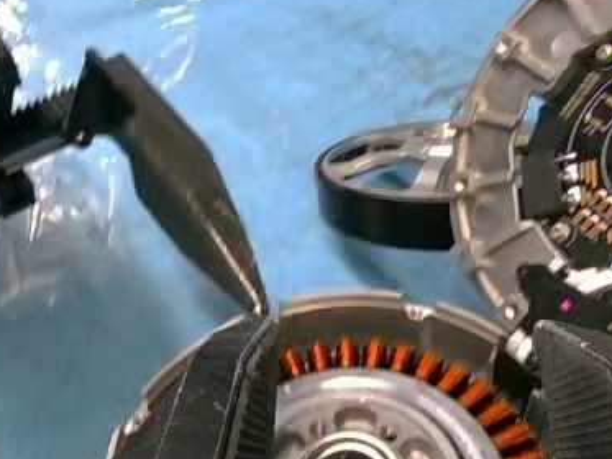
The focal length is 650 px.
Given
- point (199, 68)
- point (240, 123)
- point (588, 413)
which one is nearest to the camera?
point (588, 413)

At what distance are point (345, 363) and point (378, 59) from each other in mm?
199

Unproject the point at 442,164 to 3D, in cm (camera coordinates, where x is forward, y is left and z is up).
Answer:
(18.2, -3.8, 1.8)

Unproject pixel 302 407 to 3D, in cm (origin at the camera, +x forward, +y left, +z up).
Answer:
(12.9, 0.1, -3.6)

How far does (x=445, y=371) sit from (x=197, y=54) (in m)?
0.24

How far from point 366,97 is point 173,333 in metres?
0.14

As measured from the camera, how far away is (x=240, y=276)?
0.451 ft

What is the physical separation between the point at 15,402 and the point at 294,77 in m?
0.19

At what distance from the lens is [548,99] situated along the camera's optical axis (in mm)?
136

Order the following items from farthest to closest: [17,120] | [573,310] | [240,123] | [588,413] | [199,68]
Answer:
[199,68] → [240,123] → [17,120] → [573,310] → [588,413]

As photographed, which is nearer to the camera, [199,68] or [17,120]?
[17,120]

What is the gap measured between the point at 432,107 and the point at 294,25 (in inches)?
4.39

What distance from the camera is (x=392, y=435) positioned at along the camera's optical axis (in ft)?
0.40

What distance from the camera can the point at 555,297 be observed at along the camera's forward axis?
0.12 m

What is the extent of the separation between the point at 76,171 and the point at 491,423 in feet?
0.64

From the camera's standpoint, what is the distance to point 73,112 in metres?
0.16

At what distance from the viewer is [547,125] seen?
13.7cm

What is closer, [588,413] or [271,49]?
[588,413]

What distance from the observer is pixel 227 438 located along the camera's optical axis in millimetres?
71

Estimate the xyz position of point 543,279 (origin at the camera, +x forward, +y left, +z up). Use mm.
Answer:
(127, -48, -10)

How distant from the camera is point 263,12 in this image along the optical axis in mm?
364

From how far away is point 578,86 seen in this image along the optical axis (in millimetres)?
133

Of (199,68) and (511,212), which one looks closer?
(511,212)
